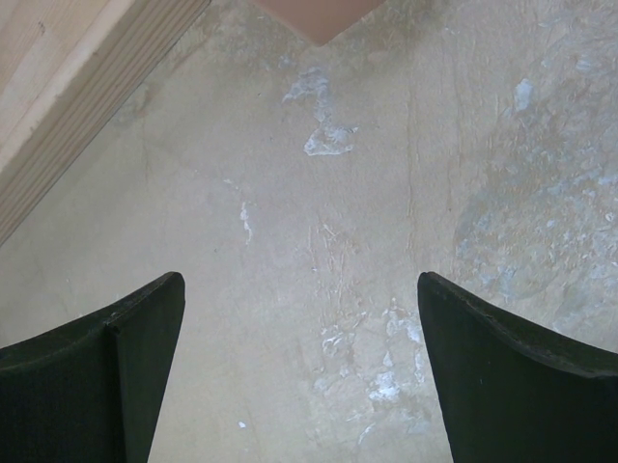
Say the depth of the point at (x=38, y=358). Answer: About 0.074 meters from the camera.
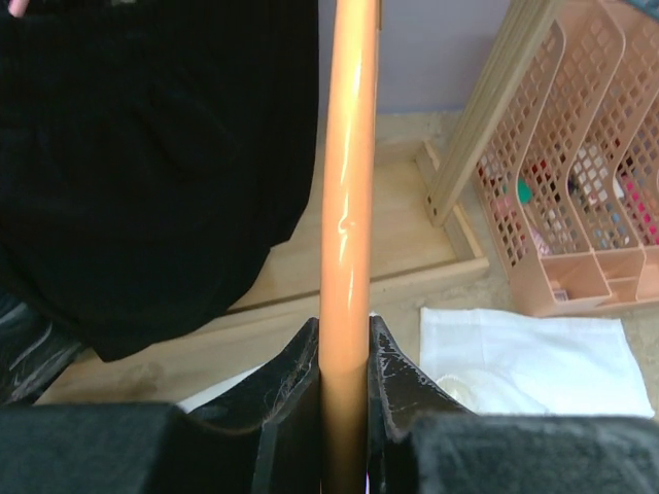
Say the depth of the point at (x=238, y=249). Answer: About 0.494 meters from the camera.
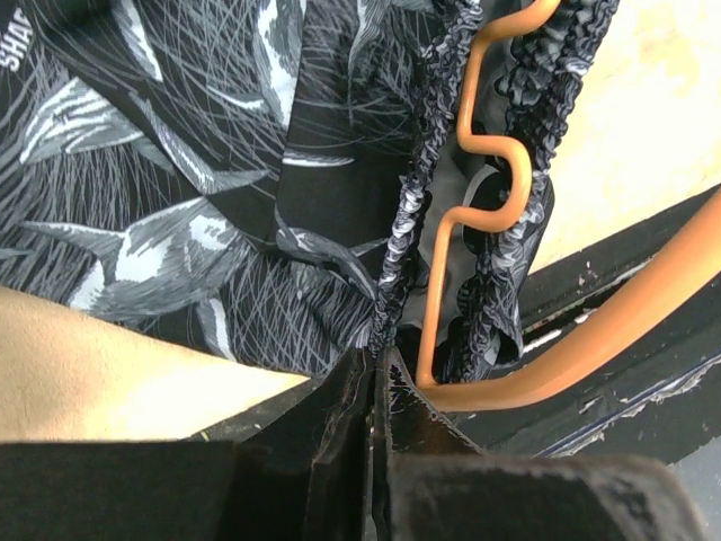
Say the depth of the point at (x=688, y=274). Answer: About 0.069 meters from the camera.
